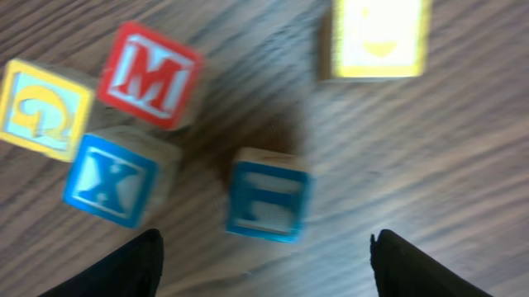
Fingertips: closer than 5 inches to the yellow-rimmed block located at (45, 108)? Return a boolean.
True
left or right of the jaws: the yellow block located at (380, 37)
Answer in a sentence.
With the gripper as reference, the yellow block located at (380, 37) sits to the right.
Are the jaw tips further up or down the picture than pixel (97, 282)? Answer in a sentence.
In the picture, the jaw tips appear further up.
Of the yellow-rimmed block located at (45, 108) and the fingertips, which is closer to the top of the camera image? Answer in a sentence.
The yellow-rimmed block located at (45, 108) is closer to the top edge than the fingertips.
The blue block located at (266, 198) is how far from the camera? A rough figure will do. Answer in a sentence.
The range from the camera to the blue block located at (266, 198) is 4 inches.
